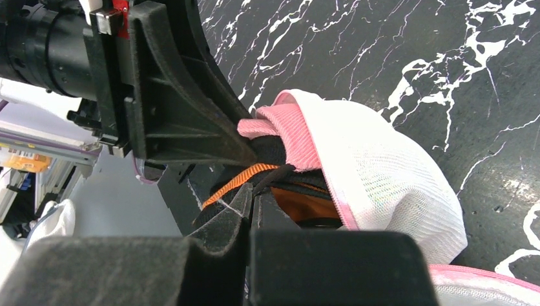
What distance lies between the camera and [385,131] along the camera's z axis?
0.525 feet

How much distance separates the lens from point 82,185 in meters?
0.726

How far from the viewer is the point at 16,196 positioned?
1.160 metres

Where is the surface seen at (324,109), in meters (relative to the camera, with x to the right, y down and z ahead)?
(0.031, -0.025, 0.158)

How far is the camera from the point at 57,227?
61.1cm

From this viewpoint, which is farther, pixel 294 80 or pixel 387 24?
pixel 294 80

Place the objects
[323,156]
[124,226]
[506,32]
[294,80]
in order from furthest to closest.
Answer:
[124,226] > [294,80] > [506,32] > [323,156]

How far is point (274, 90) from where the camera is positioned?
364 millimetres

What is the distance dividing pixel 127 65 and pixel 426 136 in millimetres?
227

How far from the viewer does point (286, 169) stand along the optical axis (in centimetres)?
14.4

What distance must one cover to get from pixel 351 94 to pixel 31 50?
257mm

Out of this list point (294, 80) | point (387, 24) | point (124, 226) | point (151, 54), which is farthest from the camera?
point (124, 226)

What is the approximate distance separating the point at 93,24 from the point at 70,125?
640 millimetres

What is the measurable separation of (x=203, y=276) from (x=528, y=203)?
9.02 inches

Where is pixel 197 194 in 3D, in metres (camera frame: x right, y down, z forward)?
(-0.104, 0.060, 0.406)

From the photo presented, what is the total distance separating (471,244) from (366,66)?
0.184 m

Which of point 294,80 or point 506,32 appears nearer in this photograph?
point 506,32

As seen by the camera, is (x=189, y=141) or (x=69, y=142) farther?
(x=69, y=142)

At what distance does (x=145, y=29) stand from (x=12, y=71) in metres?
0.103

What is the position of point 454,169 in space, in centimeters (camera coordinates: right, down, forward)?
(14.2, 1.2, 21.4)

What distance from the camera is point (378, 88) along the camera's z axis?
27.3 cm

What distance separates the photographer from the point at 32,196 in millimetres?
1210

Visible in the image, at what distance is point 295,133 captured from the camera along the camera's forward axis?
0.152 meters
